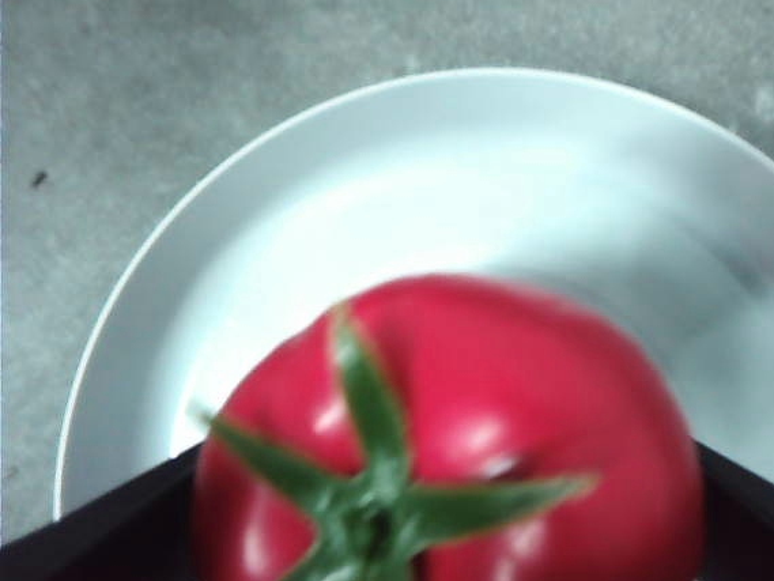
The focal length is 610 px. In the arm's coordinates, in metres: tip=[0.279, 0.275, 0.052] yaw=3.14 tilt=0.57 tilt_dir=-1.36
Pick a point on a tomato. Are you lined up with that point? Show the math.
Tomato: pixel (514, 389)
Going straight down, the gripper lands at: (451, 450)
Offset right in the picture ≈ 0.013 m
Offset up in the picture ≈ 0.010 m
Picture right, in the arm's axes = (cos(yaw), sin(yaw)) = (cos(3.14), sin(3.14)) = (-1.000, 0.002)
Picture up, in the arm's axes = (-sin(yaw), cos(yaw)) = (-0.002, -1.000)
Move = offset right × picture right + offset up × picture up = 0.013 × (-1.000, 0.002) + 0.010 × (-0.002, -1.000) = (-0.013, -0.010) m
Target = tip + move = (0.279, 0.275) + (-0.013, -0.010) = (0.266, 0.265) m
Distance to move = √((-0.013)² + (-0.010)²) = 0.016 m
Lined up (within 0.02 m)? 0.016 < 0.02, so yes
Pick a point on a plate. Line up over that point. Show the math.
Plate: pixel (588, 189)
Going straight down, the gripper lands at: (451, 450)
Offset right in the picture ≈ 0.030 m
Offset up in the picture ≈ 0.061 m
Picture right, in the arm's axes = (cos(yaw), sin(yaw)) = (cos(3.14), sin(3.14)) = (-1.000, 0.002)
Picture up, in the arm's axes = (-sin(yaw), cos(yaw)) = (-0.002, -1.000)
Move = offset right × picture right + offset up × picture up = 0.030 × (-1.000, 0.002) + 0.061 × (-0.002, -1.000) = (-0.030, -0.061) m
Target = tip + move = (0.279, 0.275) + (-0.030, -0.061) = (0.249, 0.214) m
Distance to move = √((-0.030)² + (-0.061)²) = 0.068 m
Already lined up (within 0.02 m)? 0.068 ≥ 0.02, so no
